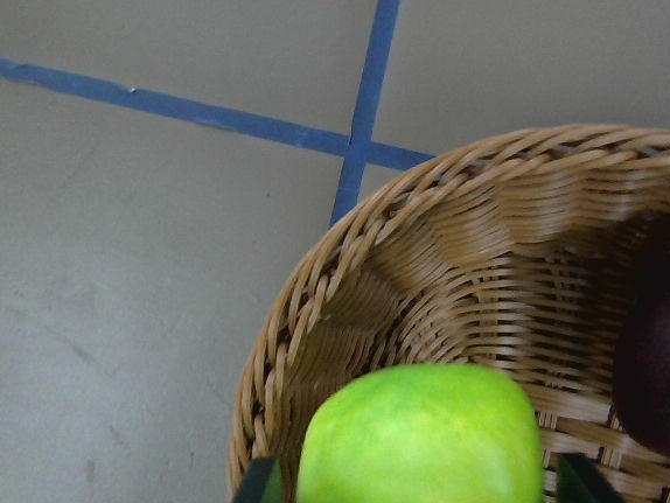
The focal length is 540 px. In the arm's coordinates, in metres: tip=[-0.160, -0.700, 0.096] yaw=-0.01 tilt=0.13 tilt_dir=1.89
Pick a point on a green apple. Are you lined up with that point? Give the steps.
Green apple: pixel (421, 458)
Where the gripper would land: (415, 468)
Offset right in the picture ≈ 0.002 m
Offset up in the picture ≈ 0.002 m
Picture right, in the arm's axes = (cos(yaw), sin(yaw)) = (cos(-0.01), sin(-0.01)) = (1.000, -0.010)
Picture up, in the arm's axes = (-sin(yaw), cos(yaw)) = (0.010, 1.000)
Move = offset right × picture right + offset up × picture up = 0.002 × (1.000, -0.010) + 0.002 × (0.010, 1.000) = (0.002, 0.002) m
Goal = tip + move = (-0.160, -0.700) + (0.002, 0.002) = (-0.158, -0.698) m
Distance to move = √(0.002² + 0.002²) = 0.003 m
Lined up (within 0.02 m)? 0.003 < 0.02, so yes
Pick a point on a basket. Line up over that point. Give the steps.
Basket: pixel (494, 257)
Where the gripper would land: (415, 468)
Offset right in the picture ≈ 0.037 m
Offset up in the picture ≈ 0.067 m
Picture right, in the arm's axes = (cos(yaw), sin(yaw)) = (cos(-0.01), sin(-0.01)) = (1.000, -0.010)
Picture up, in the arm's axes = (-sin(yaw), cos(yaw)) = (0.010, 1.000)
Move = offset right × picture right + offset up × picture up = 0.037 × (1.000, -0.010) + 0.067 × (0.010, 1.000) = (0.038, 0.067) m
Goal = tip + move = (-0.160, -0.700) + (0.038, 0.067) = (-0.122, -0.633) m
Distance to move = √(0.038² + 0.067²) = 0.077 m
Lined up already (within 0.02 m)? 0.077 ≥ 0.02, so no
